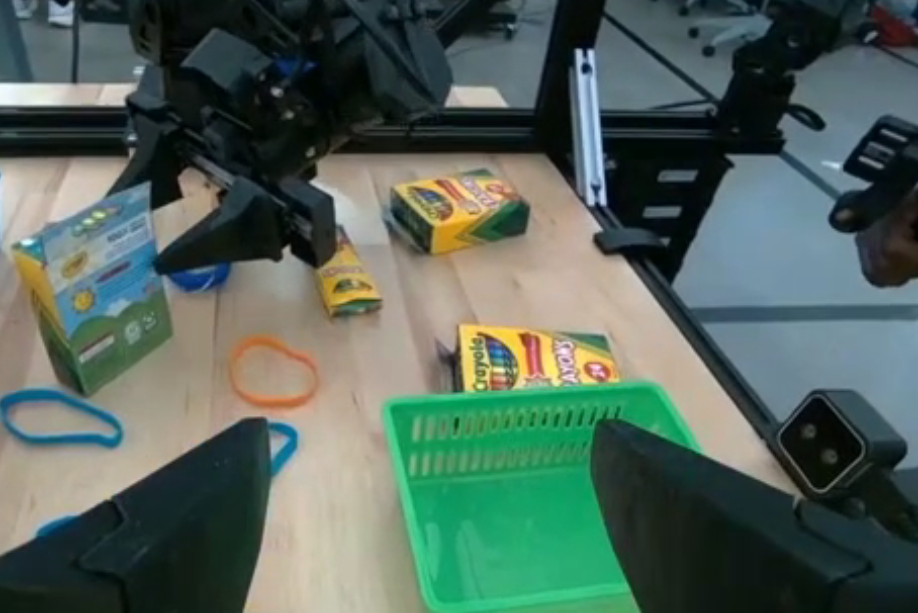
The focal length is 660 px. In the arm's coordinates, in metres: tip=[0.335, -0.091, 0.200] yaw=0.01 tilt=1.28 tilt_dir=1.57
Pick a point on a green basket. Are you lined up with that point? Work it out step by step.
Green basket: pixel (514, 555)
Going straight down, the gripper lands: below the picture
Offset right in the picture ≈ 0.066 m
Offset up in the picture ≈ 0.122 m
Picture right, in the arm's axes = (cos(yaw), sin(yaw)) = (cos(0.01), sin(0.01)) = (1.000, 0.010)
Picture up, in the arm's axes = (-sin(yaw), cos(yaw)) = (-0.010, 1.000)
Move = offset right · picture right + offset up · picture up = 0.066 · (1.000, 0.010) + 0.122 · (-0.010, 1.000) = (0.065, 0.123) m
New position = tip + move = (0.335, -0.091) + (0.065, 0.123) = (0.400, 0.032) m
Distance to move = √(0.065² + 0.123²) = 0.139 m
Lined up (within 0.02 m)? 0.139 ≥ 0.02, so no
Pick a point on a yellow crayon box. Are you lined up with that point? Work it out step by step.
Yellow crayon box: pixel (460, 211)
Going straight down, the gripper lands: below the picture
Offset right in the picture ≈ 0.062 m
Offset up in the picture ≈ 0.417 m
Picture right, in the arm's axes = (cos(yaw), sin(yaw)) = (cos(0.01), sin(0.01)) = (1.000, 0.010)
Picture up, in the arm's axes = (-sin(yaw), cos(yaw)) = (-0.010, 1.000)
Move = offset right · picture right + offset up · picture up = 0.062 · (1.000, 0.010) + 0.417 · (-0.010, 1.000) = (0.058, 0.418) m
New position = tip + move = (0.335, -0.091) + (0.058, 0.418) = (0.393, 0.327) m
Distance to move = √(0.058² + 0.418²) = 0.422 m
Lined up (within 0.02 m)? 0.422 ≥ 0.02, so no
